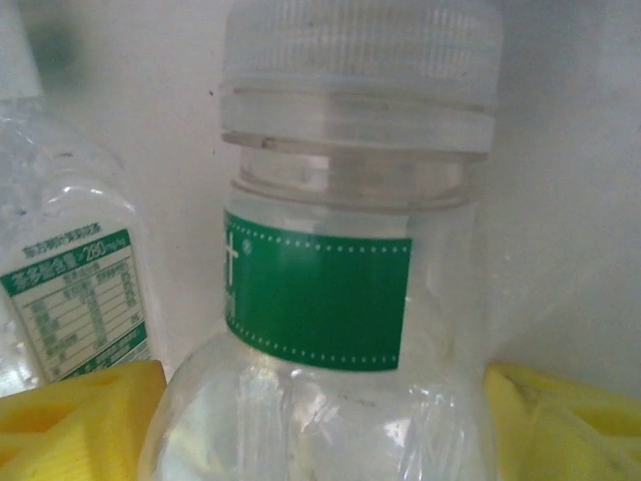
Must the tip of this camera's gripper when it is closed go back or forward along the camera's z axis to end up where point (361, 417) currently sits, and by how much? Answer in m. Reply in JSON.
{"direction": "back", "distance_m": 0.027}

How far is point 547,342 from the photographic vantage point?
0.09 m

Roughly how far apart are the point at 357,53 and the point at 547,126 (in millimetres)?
38

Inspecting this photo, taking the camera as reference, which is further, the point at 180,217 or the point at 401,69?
the point at 180,217

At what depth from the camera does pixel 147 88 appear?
0.316ft

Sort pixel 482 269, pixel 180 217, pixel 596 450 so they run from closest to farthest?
1. pixel 596 450
2. pixel 482 269
3. pixel 180 217

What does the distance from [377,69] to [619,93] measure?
4.2 cm

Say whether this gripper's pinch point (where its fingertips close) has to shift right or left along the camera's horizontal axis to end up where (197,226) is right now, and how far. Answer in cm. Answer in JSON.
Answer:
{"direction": "left", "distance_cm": 3.4}

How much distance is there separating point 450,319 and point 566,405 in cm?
2.5

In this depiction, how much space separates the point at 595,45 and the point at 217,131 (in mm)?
76

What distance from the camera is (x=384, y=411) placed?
6.9 cm

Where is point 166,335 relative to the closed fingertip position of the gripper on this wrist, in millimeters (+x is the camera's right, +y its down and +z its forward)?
(-50, -3, 32)

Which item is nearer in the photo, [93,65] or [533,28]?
[533,28]

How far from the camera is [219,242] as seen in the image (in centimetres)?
10.6

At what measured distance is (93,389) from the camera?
2.96 inches

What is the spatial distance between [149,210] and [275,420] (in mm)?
71

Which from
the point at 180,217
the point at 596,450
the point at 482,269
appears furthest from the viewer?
the point at 180,217

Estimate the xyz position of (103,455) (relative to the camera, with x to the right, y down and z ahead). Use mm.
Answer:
(-38, 38, 70)

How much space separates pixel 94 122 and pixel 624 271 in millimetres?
129

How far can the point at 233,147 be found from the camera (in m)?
0.09

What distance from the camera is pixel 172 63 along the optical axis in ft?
0.30

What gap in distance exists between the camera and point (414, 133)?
64 millimetres

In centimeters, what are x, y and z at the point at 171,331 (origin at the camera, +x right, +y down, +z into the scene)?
(-4.7, 2.9, 12.5)

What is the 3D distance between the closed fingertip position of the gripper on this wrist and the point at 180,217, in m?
0.06

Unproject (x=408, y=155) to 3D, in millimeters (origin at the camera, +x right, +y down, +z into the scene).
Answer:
(15, -14, 65)

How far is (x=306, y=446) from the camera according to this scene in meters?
0.07

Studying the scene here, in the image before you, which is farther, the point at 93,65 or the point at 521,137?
the point at 93,65
